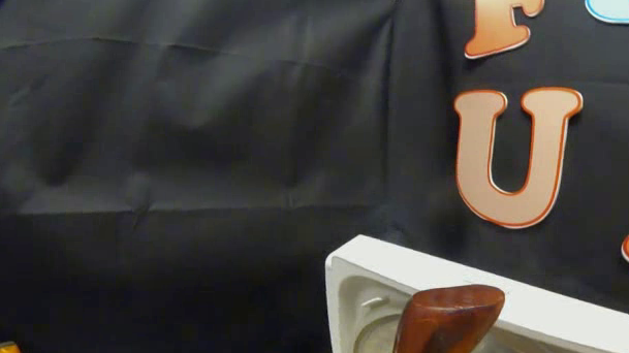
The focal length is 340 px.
Prompt: Which is at a greater distance from the camera, point (x=355, y=210) or point (x=566, y=202)?
(A) point (x=566, y=202)
(B) point (x=355, y=210)
Response: B

Prompt: camera to point (x=524, y=237) distance pls
(A) 47.8 centimeters
(B) 220.7 centimeters
(C) 102.7 centimeters
Response: A

Prompt: Given point (x=135, y=168) and point (x=537, y=33), return the one closer to the camera.
(A) point (x=537, y=33)
(B) point (x=135, y=168)
Response: A

